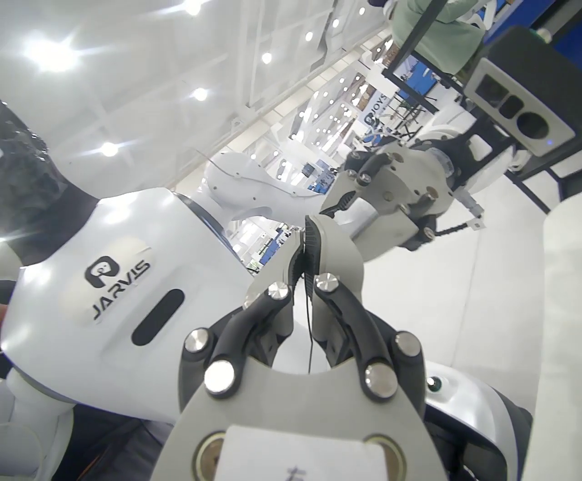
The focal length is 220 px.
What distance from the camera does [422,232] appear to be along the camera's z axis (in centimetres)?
15.3

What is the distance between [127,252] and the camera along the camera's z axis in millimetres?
239

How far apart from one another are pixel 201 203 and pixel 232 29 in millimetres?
4659

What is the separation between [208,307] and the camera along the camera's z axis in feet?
0.91

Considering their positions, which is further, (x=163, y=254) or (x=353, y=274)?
(x=163, y=254)

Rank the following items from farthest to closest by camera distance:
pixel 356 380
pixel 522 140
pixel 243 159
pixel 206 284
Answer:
pixel 243 159 → pixel 206 284 → pixel 522 140 → pixel 356 380

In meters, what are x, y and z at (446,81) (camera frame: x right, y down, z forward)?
(0.635, -0.643, 0.895)

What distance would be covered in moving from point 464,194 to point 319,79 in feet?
23.25

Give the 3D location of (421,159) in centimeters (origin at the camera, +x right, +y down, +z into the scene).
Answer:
(10.3, -6.0, 17.9)

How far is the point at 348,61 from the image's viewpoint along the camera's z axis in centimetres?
598.9

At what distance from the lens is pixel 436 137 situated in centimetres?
20.2

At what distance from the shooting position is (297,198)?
0.43 meters

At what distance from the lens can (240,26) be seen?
350.2 cm

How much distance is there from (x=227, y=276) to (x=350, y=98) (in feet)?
24.78

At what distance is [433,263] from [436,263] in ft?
0.11

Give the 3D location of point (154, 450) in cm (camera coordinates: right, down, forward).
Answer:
(-28.7, 43.6, 38.2)

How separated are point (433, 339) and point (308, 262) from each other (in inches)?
57.60

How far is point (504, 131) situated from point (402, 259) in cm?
213.9

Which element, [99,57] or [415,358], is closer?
[415,358]

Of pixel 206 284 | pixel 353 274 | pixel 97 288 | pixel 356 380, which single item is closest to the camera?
pixel 356 380

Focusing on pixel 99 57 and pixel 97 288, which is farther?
pixel 99 57

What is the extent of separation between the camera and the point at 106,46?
2.46m

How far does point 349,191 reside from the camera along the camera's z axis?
0.15 meters
